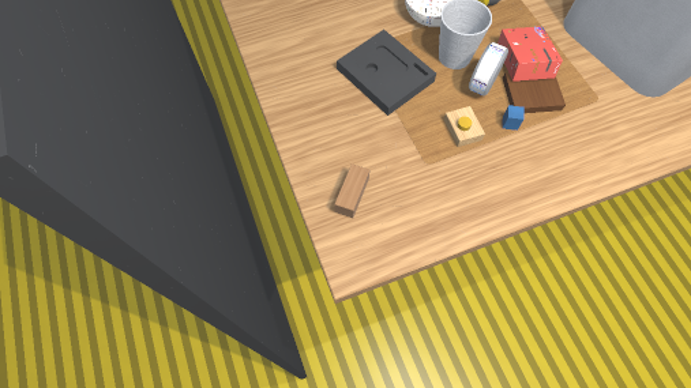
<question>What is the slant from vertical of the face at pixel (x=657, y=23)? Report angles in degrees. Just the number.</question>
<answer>0</answer>
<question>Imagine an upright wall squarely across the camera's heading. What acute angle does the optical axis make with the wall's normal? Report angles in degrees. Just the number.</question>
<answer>63</answer>
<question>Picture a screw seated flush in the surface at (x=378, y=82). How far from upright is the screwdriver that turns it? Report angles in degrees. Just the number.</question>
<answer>0</answer>
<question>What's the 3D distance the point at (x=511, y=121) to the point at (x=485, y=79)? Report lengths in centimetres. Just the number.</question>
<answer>8.5</answer>
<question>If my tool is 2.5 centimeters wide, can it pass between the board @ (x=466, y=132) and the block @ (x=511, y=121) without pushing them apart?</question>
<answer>yes</answer>
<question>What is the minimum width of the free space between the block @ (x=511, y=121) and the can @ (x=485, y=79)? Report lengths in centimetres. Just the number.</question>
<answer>4.4</answer>
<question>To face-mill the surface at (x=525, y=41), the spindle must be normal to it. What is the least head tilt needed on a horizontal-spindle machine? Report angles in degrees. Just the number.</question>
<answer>79</answer>
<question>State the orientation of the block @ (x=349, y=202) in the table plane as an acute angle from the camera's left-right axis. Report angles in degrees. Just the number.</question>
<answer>70</answer>
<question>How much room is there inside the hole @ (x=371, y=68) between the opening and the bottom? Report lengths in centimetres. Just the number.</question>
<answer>1.0</answer>
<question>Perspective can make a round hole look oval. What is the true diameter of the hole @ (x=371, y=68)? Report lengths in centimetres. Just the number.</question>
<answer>2.3</answer>
